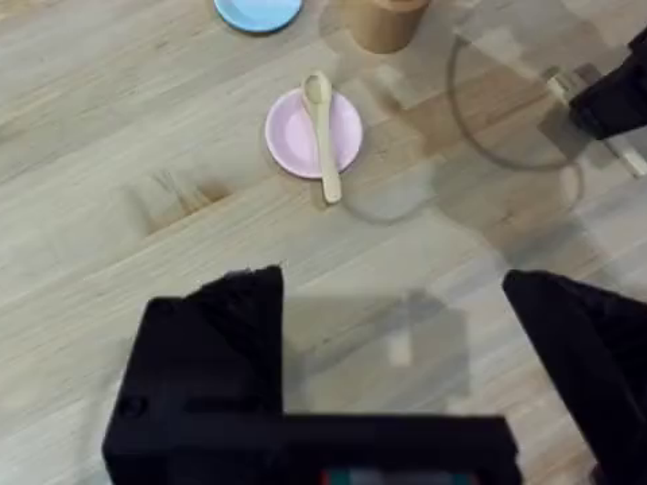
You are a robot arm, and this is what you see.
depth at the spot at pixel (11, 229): 37.2 centimeters
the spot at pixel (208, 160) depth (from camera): 40.0 centimeters
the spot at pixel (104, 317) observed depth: 36.8 centimeters
